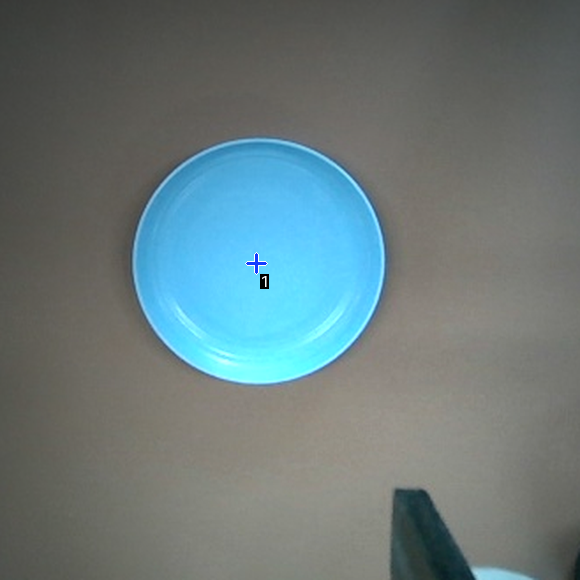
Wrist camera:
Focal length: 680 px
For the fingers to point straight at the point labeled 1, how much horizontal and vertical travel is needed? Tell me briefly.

Roughly 26 mm to the right and 9 mm up.

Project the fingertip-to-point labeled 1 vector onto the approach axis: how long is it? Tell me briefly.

Roughly 394 mm ahead of the tips.

